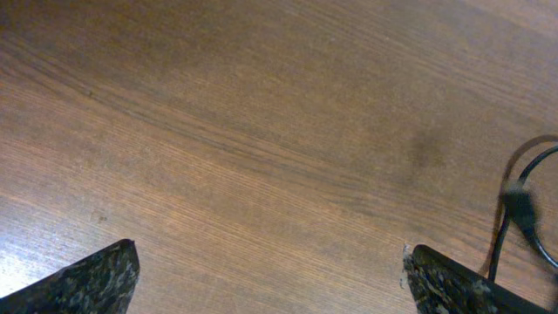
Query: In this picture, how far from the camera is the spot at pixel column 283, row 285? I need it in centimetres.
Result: 26.5 centimetres
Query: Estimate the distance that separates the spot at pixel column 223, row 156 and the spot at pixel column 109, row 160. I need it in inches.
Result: 4.2 inches
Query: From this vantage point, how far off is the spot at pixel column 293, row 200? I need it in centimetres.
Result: 27.9 centimetres
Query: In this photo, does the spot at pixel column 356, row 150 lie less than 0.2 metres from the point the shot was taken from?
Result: nope
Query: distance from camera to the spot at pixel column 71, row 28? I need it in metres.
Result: 0.286 metres
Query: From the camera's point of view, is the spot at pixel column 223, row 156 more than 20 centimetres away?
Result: yep
